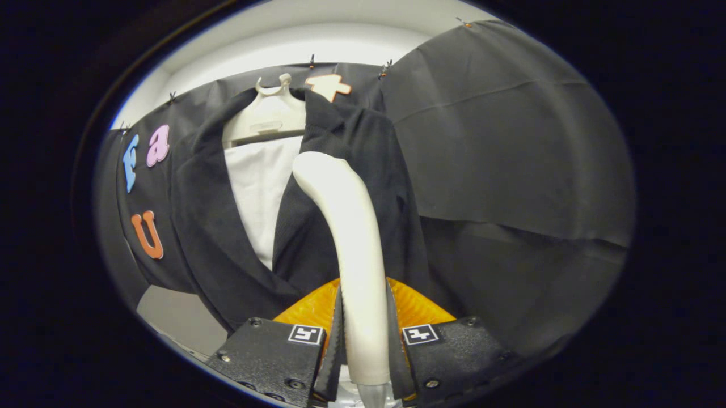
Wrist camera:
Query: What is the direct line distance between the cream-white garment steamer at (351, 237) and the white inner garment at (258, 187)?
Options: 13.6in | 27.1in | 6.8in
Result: 6.8in
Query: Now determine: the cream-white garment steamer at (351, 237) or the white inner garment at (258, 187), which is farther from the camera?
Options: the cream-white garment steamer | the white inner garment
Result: the white inner garment
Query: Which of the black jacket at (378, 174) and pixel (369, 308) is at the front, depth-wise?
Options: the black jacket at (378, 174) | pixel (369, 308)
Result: pixel (369, 308)
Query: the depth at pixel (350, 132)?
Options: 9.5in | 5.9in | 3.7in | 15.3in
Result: 9.5in
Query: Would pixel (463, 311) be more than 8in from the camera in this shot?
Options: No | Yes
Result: Yes
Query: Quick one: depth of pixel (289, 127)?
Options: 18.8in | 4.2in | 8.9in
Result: 8.9in
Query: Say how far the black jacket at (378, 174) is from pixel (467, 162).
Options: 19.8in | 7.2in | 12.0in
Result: 12.0in
